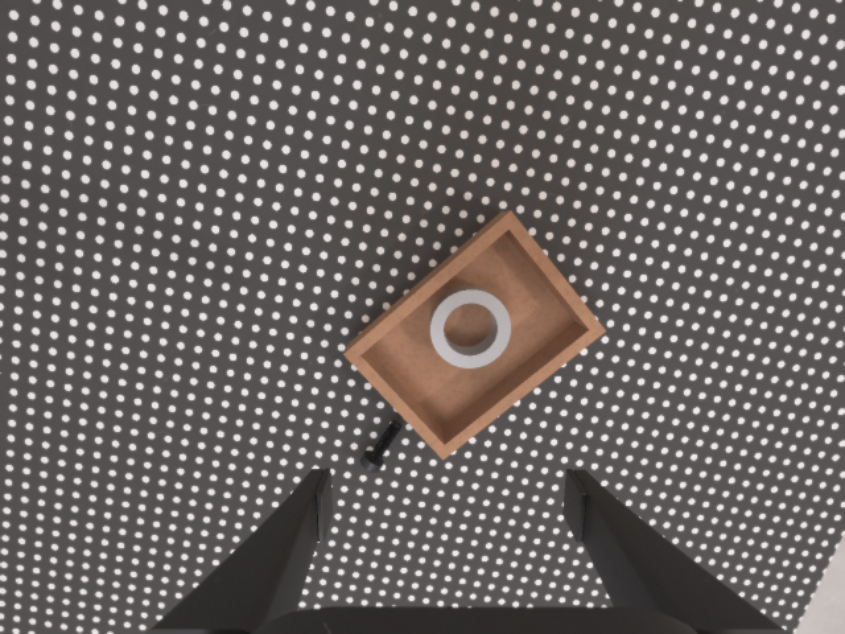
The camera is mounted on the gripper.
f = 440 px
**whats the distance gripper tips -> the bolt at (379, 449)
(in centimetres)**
14.1

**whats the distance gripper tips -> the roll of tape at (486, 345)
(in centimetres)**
12.7

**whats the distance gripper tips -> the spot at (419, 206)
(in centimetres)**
17.0

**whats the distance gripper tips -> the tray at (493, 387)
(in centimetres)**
13.9

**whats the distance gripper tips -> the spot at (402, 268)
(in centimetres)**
15.2

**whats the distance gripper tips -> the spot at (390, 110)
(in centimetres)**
20.8

